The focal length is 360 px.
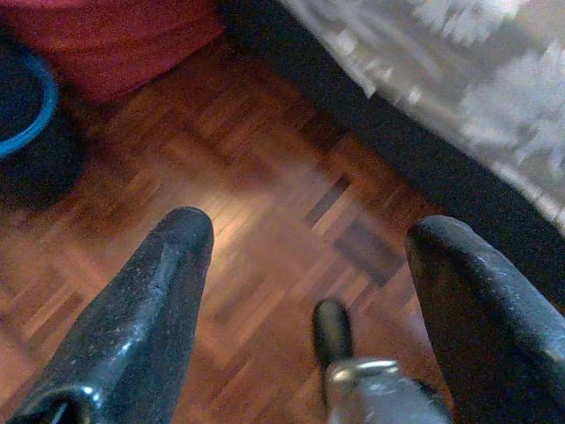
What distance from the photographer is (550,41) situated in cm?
31.7

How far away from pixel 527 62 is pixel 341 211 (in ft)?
1.368

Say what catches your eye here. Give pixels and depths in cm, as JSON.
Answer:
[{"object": "wooden floor", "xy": [266, 203], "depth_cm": 70.9}]

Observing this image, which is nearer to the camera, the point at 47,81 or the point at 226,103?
the point at 47,81

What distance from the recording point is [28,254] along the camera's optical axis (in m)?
0.681

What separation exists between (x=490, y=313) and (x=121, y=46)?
2.328 ft

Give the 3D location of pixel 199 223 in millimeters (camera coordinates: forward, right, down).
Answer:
(90, -21, 3)

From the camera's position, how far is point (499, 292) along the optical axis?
0.211 ft

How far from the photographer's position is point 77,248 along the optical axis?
26.91 inches

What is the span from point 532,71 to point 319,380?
0.562 meters

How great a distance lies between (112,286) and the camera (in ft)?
0.214

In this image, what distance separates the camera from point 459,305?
73mm

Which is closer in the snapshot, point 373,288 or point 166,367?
point 166,367

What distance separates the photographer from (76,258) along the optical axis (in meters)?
0.679

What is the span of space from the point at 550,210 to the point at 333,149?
1.287ft

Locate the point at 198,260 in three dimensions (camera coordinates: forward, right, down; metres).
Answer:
(0.083, -0.019, 0.012)

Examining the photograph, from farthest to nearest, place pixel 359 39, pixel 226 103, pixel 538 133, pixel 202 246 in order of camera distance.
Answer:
1. pixel 226 103
2. pixel 359 39
3. pixel 538 133
4. pixel 202 246

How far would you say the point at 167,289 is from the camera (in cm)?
6.4
